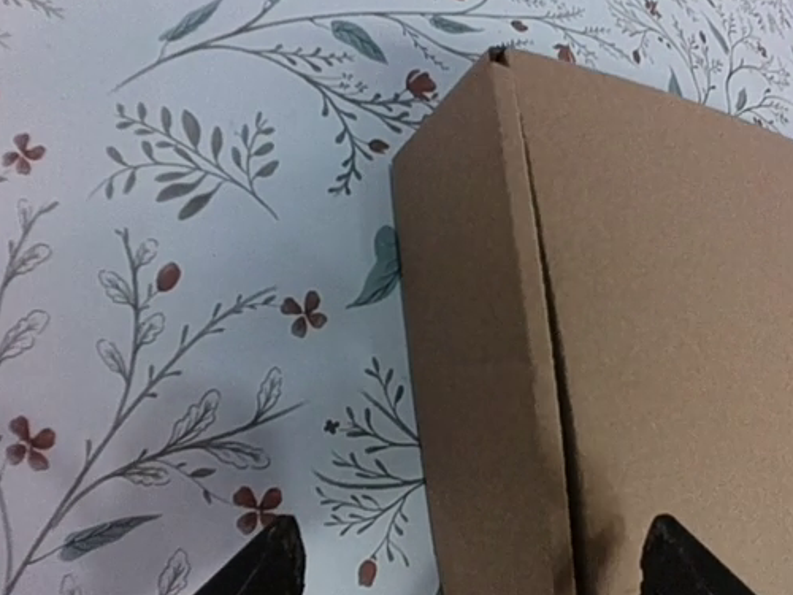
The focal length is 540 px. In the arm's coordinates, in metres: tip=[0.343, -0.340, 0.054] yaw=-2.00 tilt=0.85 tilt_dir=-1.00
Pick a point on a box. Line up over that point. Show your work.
Box: pixel (652, 305)
Where the gripper would land: (368, 501)
Error right in the image ~ 0.044 m
Error up in the image ~ 0.050 m
Image right, in the arm's axes = (cos(yaw), sin(yaw)) = (cos(-2.00), sin(-2.00)) = (-0.416, -0.909)
Image up, in the arm's axes = (-sin(yaw), cos(yaw)) = (0.909, -0.416)
Move = error right * image right + error up * image up = 0.044 * (-0.416, -0.909) + 0.050 * (0.909, -0.416) = (0.027, -0.061) m
New position = tip + move = (0.343, -0.340) + (0.027, -0.061) = (0.370, -0.401) m
Length of the move = sqrt(0.027**2 + (-0.061)**2) = 0.067 m
Lined up already (within 0.02 m)? 0.067 >= 0.02, so no
